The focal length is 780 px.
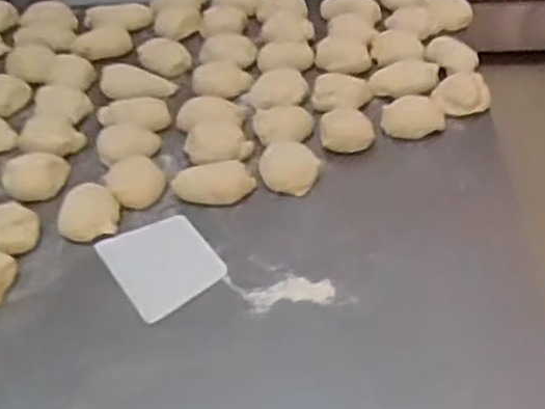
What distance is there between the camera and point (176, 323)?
74.6 cm

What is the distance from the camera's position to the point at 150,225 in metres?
0.84

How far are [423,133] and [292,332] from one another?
329 mm

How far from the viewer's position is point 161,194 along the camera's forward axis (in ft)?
2.89

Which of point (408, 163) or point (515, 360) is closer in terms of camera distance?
point (515, 360)

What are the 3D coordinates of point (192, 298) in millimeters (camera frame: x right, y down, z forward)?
(-77, 91, 762)

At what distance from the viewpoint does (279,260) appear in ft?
2.56

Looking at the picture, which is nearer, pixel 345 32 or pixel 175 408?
pixel 175 408

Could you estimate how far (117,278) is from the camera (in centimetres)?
79.3

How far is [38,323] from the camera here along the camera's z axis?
2.487ft

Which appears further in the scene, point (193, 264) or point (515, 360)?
point (193, 264)

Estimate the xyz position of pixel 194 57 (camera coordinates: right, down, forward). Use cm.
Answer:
(-10.5, -20.0, 109.9)

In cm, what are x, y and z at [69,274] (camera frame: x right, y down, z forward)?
(-20.6, 7.2, 81.4)

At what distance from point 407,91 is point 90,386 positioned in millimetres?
519

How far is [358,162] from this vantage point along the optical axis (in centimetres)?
89.4

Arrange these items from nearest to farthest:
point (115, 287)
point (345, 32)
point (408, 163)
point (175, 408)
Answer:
point (175, 408) < point (115, 287) < point (408, 163) < point (345, 32)

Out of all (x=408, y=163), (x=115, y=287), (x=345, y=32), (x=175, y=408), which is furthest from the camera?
(x=345, y=32)

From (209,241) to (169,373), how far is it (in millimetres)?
164

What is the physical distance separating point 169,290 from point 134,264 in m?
0.05

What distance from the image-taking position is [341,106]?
940 millimetres

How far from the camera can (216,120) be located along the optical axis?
937 millimetres

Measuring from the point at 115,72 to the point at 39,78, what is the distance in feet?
0.37

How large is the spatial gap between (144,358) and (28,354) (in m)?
0.11
